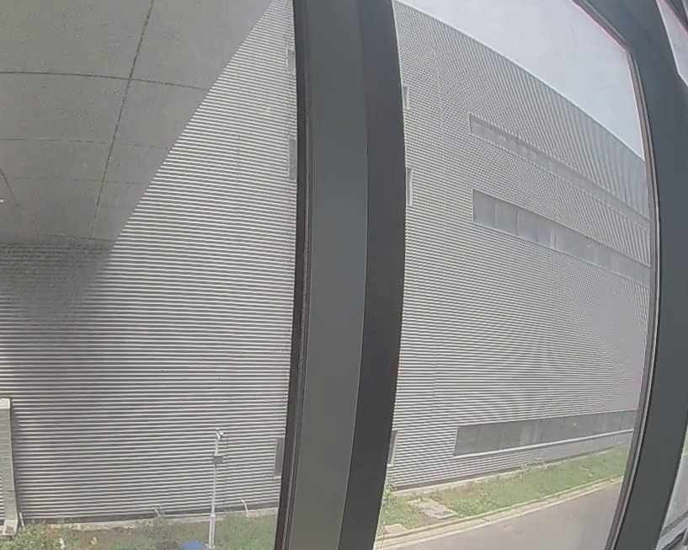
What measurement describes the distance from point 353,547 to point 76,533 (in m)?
0.418

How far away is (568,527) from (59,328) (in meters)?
1.475

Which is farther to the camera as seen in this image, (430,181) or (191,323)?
(430,181)

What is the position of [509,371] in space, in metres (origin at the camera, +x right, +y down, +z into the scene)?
(0.380, 0.201, 1.007)

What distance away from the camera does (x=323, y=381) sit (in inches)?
24.57

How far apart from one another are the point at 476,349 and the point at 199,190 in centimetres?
63.8

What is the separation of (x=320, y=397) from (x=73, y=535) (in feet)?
1.421

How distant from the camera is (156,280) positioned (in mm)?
585

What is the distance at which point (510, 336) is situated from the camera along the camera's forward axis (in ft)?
3.318

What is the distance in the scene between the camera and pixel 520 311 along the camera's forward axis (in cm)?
103.4

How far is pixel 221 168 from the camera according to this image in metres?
0.647

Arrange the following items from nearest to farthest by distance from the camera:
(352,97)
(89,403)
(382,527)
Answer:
(89,403), (352,97), (382,527)

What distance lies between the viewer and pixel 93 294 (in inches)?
20.99

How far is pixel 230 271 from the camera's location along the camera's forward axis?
0.648 m

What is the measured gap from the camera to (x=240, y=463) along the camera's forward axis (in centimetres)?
63.7

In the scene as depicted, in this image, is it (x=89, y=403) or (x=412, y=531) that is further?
(x=412, y=531)

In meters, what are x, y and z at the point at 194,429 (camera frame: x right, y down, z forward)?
(-0.217, 0.229, 0.599)

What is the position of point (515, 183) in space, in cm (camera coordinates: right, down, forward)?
(39.3, -21.3, 104.6)

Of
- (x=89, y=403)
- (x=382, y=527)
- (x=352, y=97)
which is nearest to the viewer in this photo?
(x=89, y=403)

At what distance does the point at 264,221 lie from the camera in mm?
683

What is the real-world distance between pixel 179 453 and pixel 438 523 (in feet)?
2.007

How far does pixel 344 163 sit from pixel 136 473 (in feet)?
1.772
